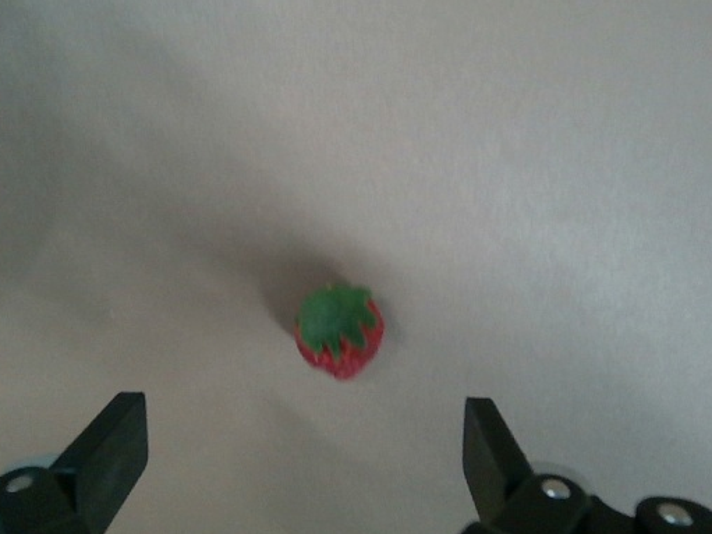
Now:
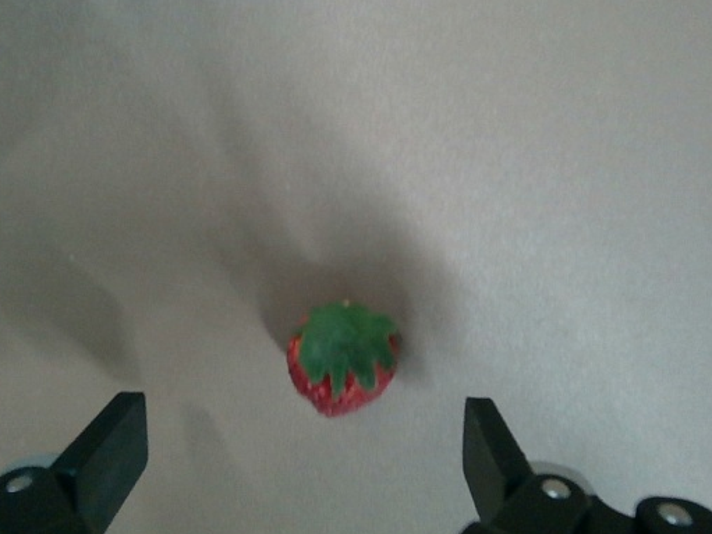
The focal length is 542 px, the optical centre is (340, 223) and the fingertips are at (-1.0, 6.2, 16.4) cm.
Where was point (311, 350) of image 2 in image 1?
[308, 329]
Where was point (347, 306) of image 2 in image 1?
[330, 288]
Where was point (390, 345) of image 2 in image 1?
[371, 308]
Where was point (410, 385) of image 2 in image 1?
[405, 343]
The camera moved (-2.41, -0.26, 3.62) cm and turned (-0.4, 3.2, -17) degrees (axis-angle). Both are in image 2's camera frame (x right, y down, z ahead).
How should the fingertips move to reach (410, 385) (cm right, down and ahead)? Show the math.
Same point in image 1: (405, 343)
Lens distortion: small
Without the rotation = (405, 343) rotated by (0.4, -3.2, 17) degrees = (338, 348)
Parallax in x = 338 - 410 = -72 px
Pixels from centre = 338 - 340 = -2 px
Depth = (focal length · move right - pixels from centre · move ahead) / parallax = (542 · (-2.41) - (-2) · 3.62) / (-72) = (-1306.22 - (-7.24)) / (-72) = -1298.98 / (-72) = 18.0 cm
Right of the camera = (x - centre x) · depth / focal length = (410 - 340) · 18.0 / 542 = 2.3 cm
Down from the camera = (y - centre y) · depth / focal length = (385 - 223) · 18.0 / 542 = 5.4 cm
From the fingertips = (right, down, depth) - fingertips = (2.3, 5.4, 18.0) - (-1.0, 6.2, 16.4) = (3.3, -0.8, 1.6) cm
Between the fingers? no
